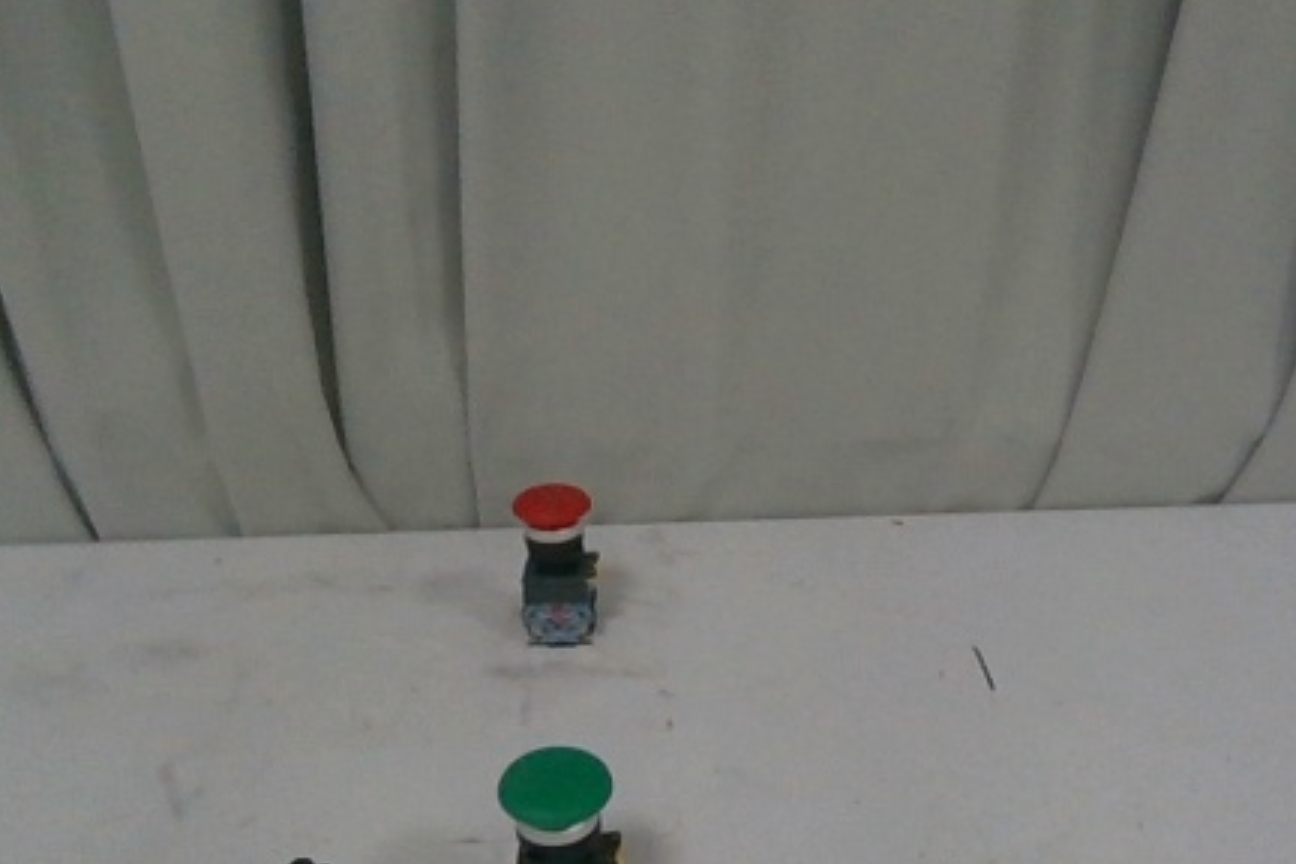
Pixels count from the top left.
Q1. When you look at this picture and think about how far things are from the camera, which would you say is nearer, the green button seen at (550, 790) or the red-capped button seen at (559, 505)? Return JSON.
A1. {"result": "green button"}

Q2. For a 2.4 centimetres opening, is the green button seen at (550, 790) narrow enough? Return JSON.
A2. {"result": false}

